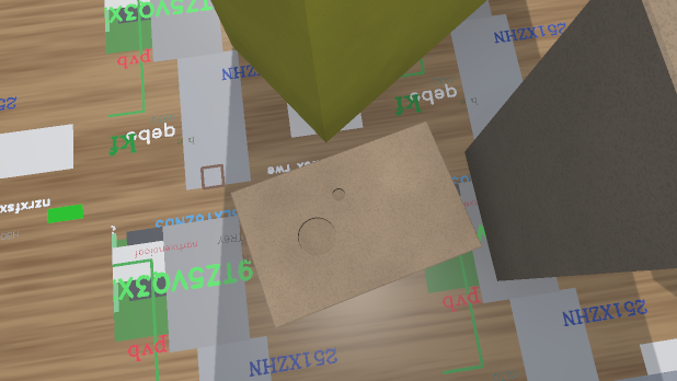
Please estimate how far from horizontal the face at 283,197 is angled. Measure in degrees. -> 0
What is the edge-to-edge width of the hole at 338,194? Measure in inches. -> 0.3
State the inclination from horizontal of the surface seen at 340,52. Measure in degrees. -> 90
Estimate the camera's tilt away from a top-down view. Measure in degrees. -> 12
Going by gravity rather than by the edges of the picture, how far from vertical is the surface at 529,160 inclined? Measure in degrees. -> 0
